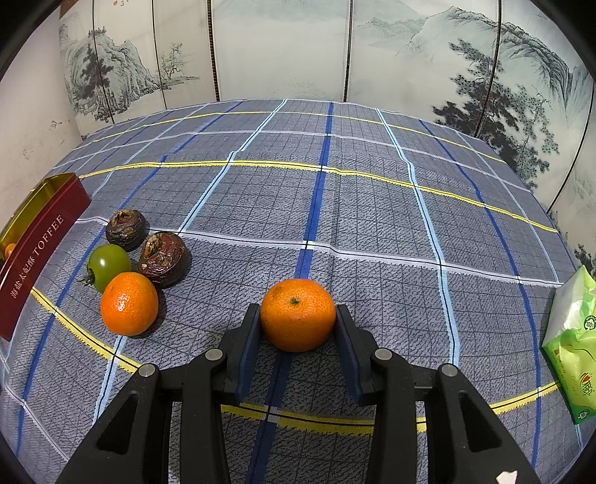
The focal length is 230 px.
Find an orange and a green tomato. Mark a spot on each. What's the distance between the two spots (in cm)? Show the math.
Orange: pixel (297, 308), depth ≈ 10.2 cm
Green tomato: pixel (108, 259), depth ≈ 11.5 cm
Gap in the image plane ≈ 12.8 cm
Depth gap = 11.5 - 10.2 = 1.3 cm
Distance = √(gap in the image plane² + depth gap²) = √(12.8² + 1.3²) = 12.9 cm
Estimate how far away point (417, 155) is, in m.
0.271
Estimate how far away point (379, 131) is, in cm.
32.0
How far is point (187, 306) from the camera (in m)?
0.130
